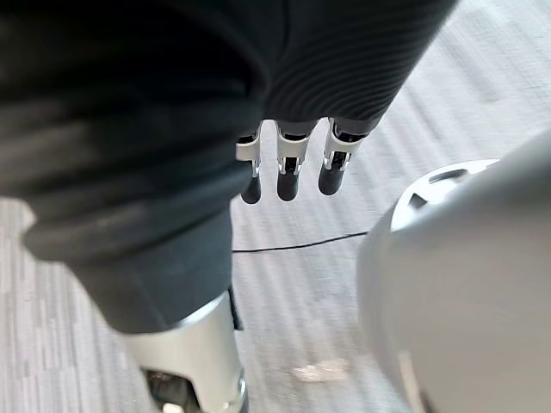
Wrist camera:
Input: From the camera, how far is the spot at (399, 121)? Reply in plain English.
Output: Roughly 0.591 m.
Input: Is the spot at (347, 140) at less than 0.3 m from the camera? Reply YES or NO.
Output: YES
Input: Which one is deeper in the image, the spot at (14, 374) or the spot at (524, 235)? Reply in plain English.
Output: The spot at (14, 374) is the more distant one.
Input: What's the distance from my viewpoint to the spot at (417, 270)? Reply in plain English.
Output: 0.105 m or so.
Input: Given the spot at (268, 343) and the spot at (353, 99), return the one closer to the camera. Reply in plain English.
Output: The spot at (353, 99) is in front.
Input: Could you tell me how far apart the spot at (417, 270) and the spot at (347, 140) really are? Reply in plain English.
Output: Around 0.069 m.
